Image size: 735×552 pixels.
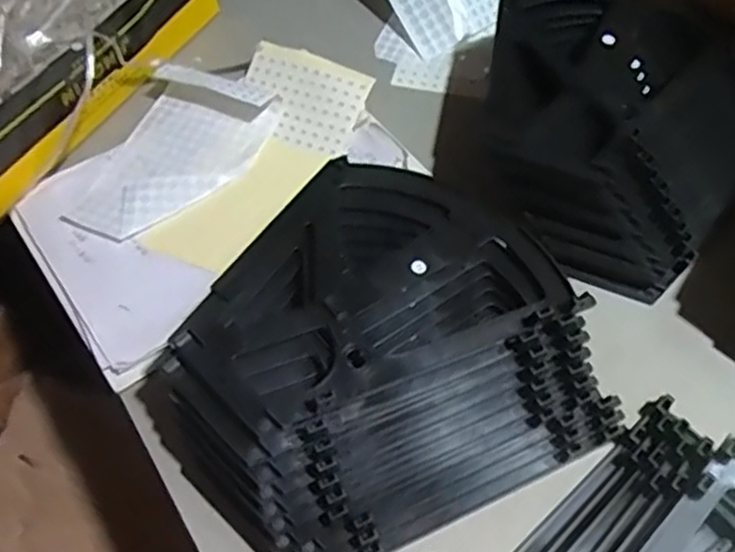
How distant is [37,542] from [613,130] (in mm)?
920

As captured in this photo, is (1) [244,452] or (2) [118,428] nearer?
(1) [244,452]

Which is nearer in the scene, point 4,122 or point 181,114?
point 4,122

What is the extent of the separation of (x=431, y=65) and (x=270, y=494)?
46.4 centimetres

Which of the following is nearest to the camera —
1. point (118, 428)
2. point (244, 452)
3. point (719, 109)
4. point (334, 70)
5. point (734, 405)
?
point (244, 452)

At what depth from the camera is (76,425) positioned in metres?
1.03

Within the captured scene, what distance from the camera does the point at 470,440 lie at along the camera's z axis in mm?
485

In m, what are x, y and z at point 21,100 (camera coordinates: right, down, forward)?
(-0.287, -0.145, 0.594)

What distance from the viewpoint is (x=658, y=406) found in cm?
49.6

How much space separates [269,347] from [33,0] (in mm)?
422

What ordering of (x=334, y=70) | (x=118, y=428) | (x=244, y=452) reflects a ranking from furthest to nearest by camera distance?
(x=118, y=428)
(x=334, y=70)
(x=244, y=452)

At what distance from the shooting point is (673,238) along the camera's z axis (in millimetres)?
565

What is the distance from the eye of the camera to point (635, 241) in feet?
1.77

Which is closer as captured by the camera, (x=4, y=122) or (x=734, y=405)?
(x=734, y=405)

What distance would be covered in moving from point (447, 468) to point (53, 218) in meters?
0.41

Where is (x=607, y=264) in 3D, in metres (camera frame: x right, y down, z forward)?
(0.199, -0.009, 0.564)

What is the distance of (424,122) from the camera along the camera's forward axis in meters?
0.68

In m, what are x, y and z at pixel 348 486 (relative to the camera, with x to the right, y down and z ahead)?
(-0.013, 0.142, 0.462)

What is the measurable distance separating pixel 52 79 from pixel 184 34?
17.6cm

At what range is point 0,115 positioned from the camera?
585 mm

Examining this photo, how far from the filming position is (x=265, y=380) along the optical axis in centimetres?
46.6

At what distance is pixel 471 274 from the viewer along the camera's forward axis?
52.0cm

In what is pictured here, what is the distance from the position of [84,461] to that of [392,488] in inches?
27.62
